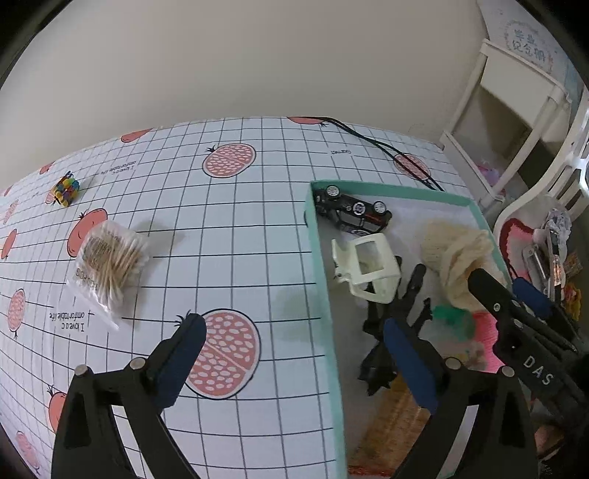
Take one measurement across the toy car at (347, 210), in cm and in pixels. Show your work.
Real size ≈ 6.8 cm
Opposite edges: (313, 199), (387, 224)
Size in pixels = √((387 - 313)² + (224 - 199)²) = 78 px
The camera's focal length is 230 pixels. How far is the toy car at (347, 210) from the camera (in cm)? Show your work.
Depth = focal length · real size / size in pixels = 230 · 6.8 / 78 = 20.1 cm
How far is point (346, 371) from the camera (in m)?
0.15
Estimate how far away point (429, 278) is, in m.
0.19
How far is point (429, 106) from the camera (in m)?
0.34
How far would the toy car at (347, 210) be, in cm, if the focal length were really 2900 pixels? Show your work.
Depth = focal length · real size / size in pixels = 2900 · 6.8 / 78 = 252.8 cm
